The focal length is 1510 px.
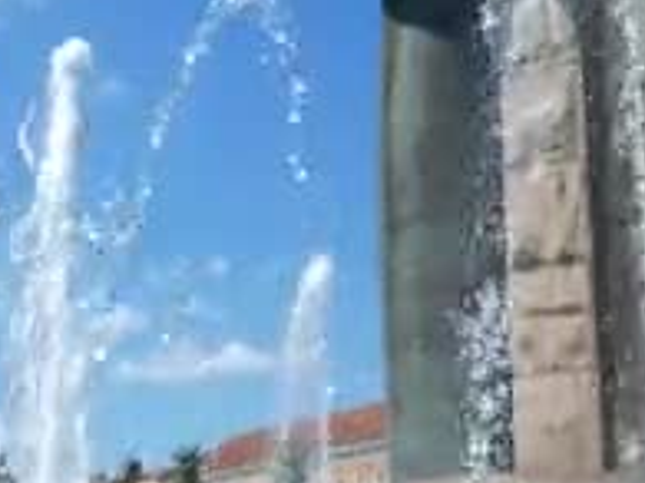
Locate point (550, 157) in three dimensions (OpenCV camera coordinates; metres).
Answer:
(1.10, -0.41, 7.24)

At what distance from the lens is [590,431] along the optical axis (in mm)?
6766

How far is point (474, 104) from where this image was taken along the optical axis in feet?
26.3

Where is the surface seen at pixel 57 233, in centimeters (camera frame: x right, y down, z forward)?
(-171, -6, 983)

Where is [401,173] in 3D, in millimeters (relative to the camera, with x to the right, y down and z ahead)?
(421, -362, 7989)

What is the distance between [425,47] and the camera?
8084 millimetres

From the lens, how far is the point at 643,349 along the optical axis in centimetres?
698

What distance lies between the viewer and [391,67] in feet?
26.9

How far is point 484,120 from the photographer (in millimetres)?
8003

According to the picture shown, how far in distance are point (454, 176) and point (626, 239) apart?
1.11 meters

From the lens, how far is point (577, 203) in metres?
7.10

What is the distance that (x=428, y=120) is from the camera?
26.3 ft

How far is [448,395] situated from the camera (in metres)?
7.74
